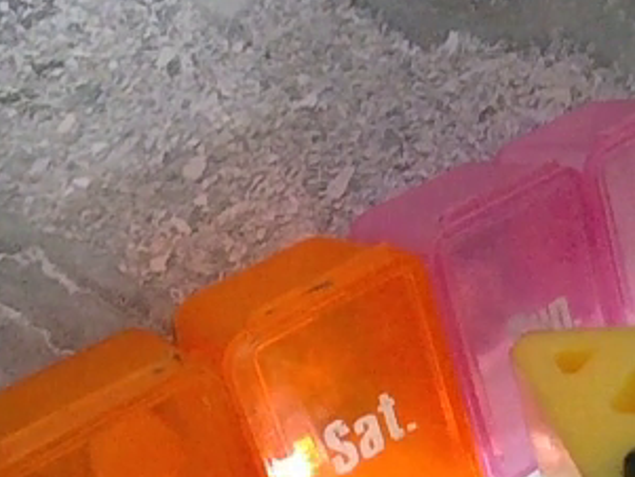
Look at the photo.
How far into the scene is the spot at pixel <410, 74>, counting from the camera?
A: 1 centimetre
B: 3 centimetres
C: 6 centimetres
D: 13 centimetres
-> D
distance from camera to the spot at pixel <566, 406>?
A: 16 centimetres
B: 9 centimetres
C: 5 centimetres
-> B
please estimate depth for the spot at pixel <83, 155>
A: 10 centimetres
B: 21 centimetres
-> A
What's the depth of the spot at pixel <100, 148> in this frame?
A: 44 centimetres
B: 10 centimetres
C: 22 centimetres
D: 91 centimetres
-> B
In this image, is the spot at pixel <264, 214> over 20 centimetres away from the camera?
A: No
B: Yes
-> A
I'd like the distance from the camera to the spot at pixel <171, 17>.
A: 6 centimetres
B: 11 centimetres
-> B
